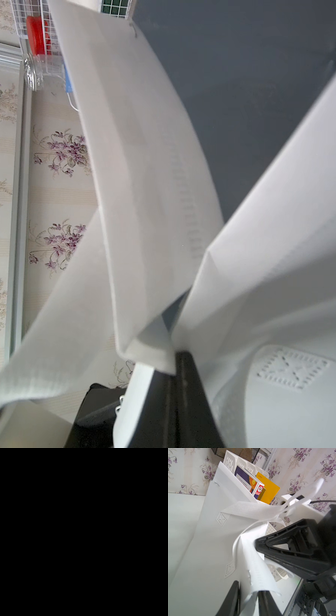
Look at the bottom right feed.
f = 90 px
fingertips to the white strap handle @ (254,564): 2 cm
